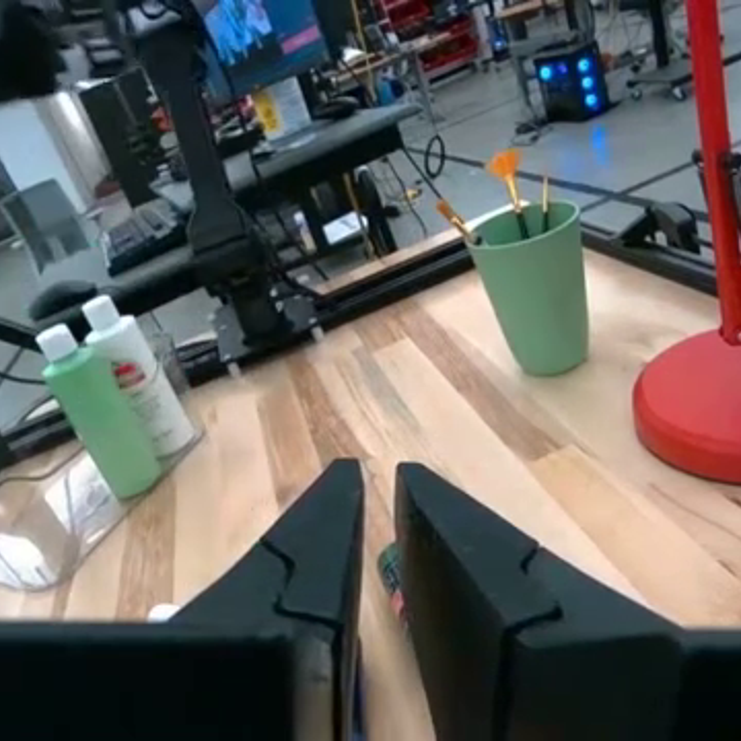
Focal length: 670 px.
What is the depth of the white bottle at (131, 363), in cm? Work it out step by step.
Actual span ≈ 16.6 cm
Edges: (90, 300), (184, 446)
Span in pixels = √((184 - 90)² + (446 - 300)²) = 174 px
Distance from the camera = focal length · actual span / span in pixels = 670 · 16.6 / 174 = 63.9 cm
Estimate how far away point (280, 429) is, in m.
0.63
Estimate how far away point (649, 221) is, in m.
0.65
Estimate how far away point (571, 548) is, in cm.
38.5
